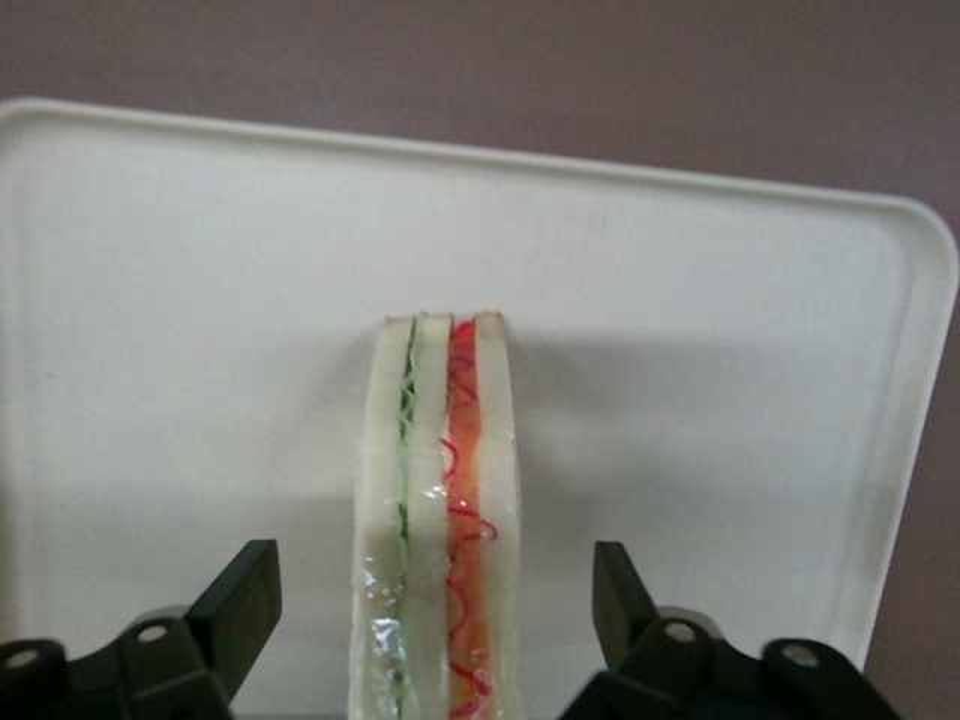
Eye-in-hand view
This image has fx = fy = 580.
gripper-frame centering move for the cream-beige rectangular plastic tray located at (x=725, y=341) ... right: 11 cm and up: 5 cm
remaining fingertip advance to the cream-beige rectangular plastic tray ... 9 cm
